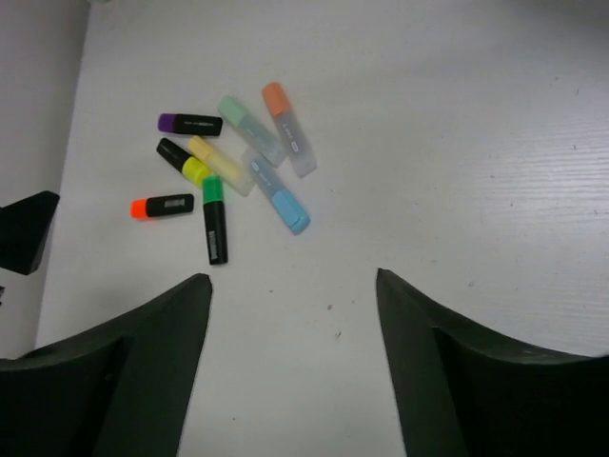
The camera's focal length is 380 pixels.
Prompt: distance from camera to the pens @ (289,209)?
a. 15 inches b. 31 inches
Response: a

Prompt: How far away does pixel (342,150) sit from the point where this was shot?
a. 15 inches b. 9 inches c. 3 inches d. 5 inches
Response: a

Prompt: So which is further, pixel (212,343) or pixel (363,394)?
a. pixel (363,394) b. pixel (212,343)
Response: b

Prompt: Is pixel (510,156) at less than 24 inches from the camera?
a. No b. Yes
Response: b

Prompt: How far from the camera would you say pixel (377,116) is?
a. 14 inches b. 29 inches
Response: a

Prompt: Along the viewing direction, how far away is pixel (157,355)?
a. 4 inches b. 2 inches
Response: a

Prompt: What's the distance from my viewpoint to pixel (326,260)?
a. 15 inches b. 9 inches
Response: a

